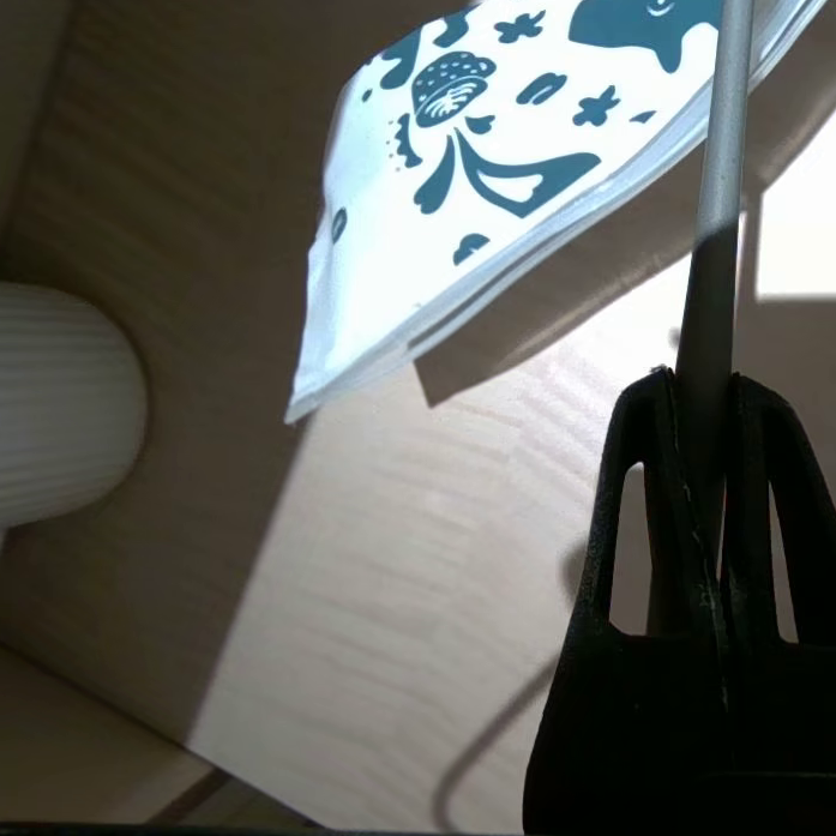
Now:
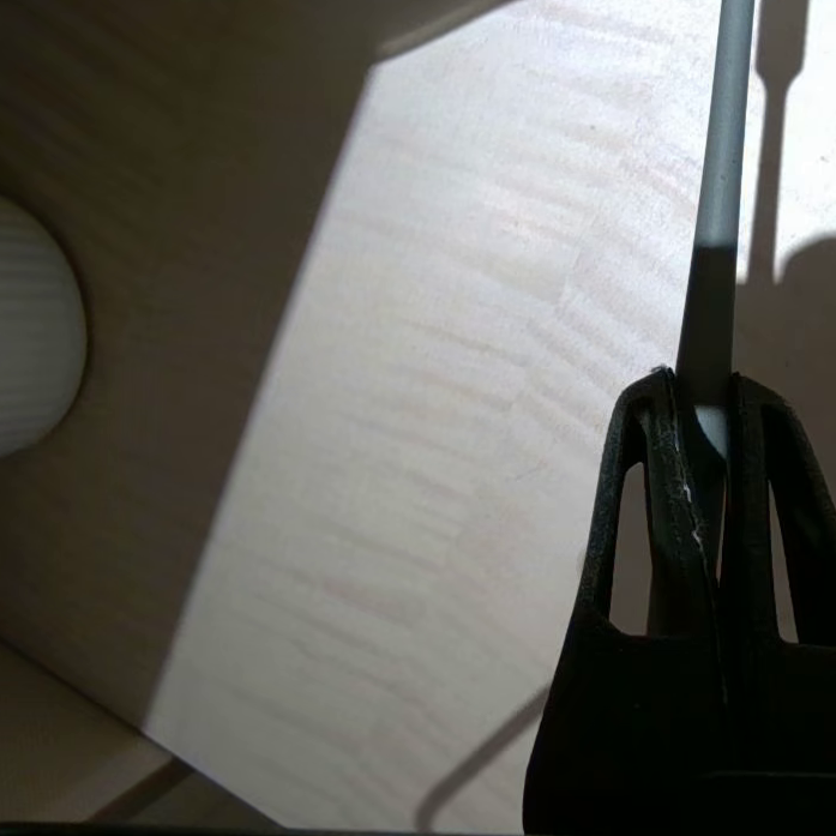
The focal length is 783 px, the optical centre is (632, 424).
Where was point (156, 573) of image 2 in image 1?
[203, 608]
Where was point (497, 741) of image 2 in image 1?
[496, 728]
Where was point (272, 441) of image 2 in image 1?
[309, 493]
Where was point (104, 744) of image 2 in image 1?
[153, 759]
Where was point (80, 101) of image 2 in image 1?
[148, 220]
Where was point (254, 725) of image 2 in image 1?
[289, 733]
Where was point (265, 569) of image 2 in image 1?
[301, 598]
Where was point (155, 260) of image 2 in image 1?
[209, 347]
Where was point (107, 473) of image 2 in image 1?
[161, 524]
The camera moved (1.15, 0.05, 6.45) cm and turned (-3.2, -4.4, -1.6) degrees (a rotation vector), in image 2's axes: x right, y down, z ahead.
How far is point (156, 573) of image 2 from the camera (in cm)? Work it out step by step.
In image 1: (203, 608)
Lens distortion: small
Corrected for the turn = (203, 608) rotated by (3.2, 4.4, 1.6) degrees = (278, 546)
Disparity in x = 278 - 156 = 122 px
Pixels from centre = 278 - 632 = -354 px
Depth = (focal length * move right - pixels from centre * move ahead) / disparity = (783 * 1.15 - (-354) * 6.45) / 122 = (900.45 - (-2283.3)) / 122 = 3183.75 / 122 = 26.1 cm
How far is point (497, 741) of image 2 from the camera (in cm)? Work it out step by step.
In image 1: (496, 728)
Lens distortion: small
Corrected for the turn = (496, 728) rotated by (3.2, 4.4, 1.6) degrees = (552, 673)
Disparity in y = 673 - 741 = -68 px
Pixels from centre = 673 - 424 = 249 px
Depth = (focal length * move down - pixels from centre * move ahead) / disparity = (783 * 0.05 - 249 * 6.45) / (-68) = (39.15 - 1606.05) / (-68) = -1566.9 / (-68) = 23.0 cm
